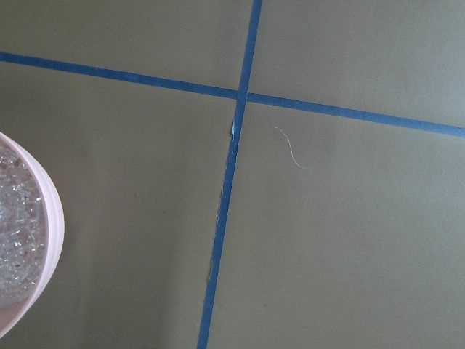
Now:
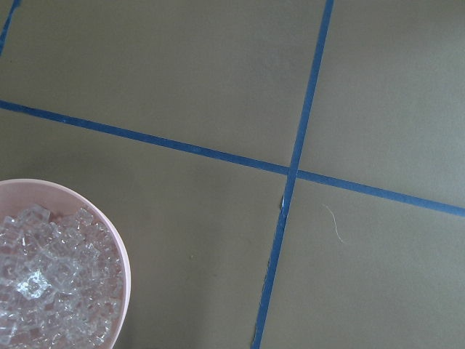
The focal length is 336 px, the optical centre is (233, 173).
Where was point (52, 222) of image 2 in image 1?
out of view
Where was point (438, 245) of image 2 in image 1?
[400, 162]
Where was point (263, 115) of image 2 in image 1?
[205, 34]
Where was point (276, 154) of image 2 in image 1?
[223, 77]
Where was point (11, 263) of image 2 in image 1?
out of view
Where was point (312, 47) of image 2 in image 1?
out of view
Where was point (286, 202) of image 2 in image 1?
[237, 128]
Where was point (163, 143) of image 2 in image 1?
[96, 72]
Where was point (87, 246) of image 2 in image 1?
[14, 188]
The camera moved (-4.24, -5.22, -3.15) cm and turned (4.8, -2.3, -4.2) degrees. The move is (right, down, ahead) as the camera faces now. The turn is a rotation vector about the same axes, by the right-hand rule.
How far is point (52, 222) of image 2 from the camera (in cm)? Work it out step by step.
Same point in image 1: out of view, so can't triangulate
Depth: about 36.2 cm
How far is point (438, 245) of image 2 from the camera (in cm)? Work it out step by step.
Same point in image 1: (400, 162)
Lens distortion: small
With the camera's turn undone = (400, 162) rotated by (-4.8, 2.3, 4.2) degrees = (417, 203)
Parallax in y = 203 - 245 = -42 px
Pixels from centre = 203 - 173 = 30 px
Depth = (focal length * move down - pixels from centre * move ahead) / parallax = (336 * (-5.22) - 30 * (-3.15)) / (-42) = (-1753.92 - (-94.5)) / (-42) = -1659.42 / (-42) = 39.5 cm
